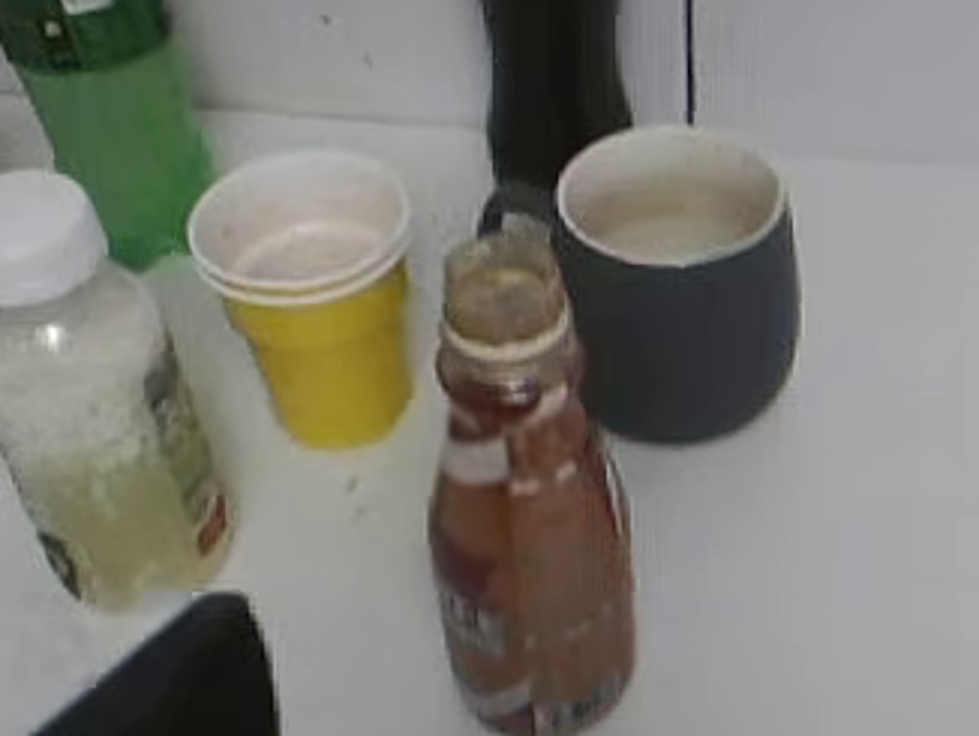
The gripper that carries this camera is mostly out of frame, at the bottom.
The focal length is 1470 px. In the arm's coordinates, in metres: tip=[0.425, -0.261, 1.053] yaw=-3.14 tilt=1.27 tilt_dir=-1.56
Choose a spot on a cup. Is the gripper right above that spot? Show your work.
Cup: at (301, 235)
Going straight down, the gripper lands: below the image
Offset right in the image ≈ -0.126 m
Offset up in the image ≈ 0.353 m
Image right, in the arm's axes = (cos(yaw), sin(yaw)) = (cos(-3.14), sin(-3.14)) = (-1.000, -0.002)
Image up, in the arm's axes = (-sin(yaw), cos(yaw)) = (0.002, -1.000)
Move = offset right · image right + offset up · image up = -0.126 · (-1.000, -0.002) + 0.353 · (0.002, -1.000) = (0.127, -0.353) m
Goal = tip + move = (0.425, -0.261) + (0.127, -0.353) = (0.552, -0.614) m
Length of the move = √(0.127² + (-0.353)²) = 0.375 m
Lined up (within 0.02 m)? 0.375 ≥ 0.02, so no
